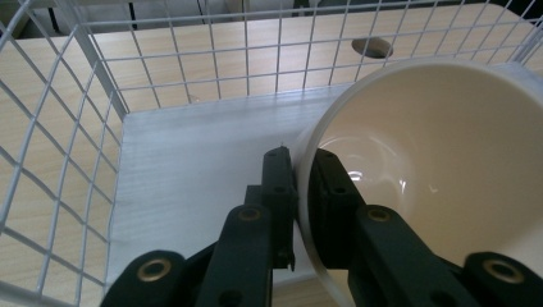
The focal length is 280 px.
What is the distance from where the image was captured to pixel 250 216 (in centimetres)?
7.1

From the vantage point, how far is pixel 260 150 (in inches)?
8.13

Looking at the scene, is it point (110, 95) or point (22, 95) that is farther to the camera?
point (22, 95)

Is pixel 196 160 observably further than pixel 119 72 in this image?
No

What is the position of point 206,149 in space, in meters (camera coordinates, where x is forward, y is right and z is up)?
(0.206, -0.048, 0.003)

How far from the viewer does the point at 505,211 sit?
0.136m

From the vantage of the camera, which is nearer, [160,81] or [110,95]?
[110,95]

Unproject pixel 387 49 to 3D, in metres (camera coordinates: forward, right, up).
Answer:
(0.330, 0.138, 0.125)

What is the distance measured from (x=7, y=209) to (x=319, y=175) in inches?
4.11

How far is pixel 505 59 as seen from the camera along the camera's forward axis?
31.4 cm

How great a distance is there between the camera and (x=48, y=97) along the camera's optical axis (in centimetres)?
25.4

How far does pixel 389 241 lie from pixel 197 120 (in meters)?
0.189

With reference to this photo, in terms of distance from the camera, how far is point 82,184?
200mm

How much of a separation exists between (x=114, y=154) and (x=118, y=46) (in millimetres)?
161

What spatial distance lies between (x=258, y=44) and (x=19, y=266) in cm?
28.5

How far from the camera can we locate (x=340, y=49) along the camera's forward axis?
326 mm

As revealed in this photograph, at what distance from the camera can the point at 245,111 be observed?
0.231m
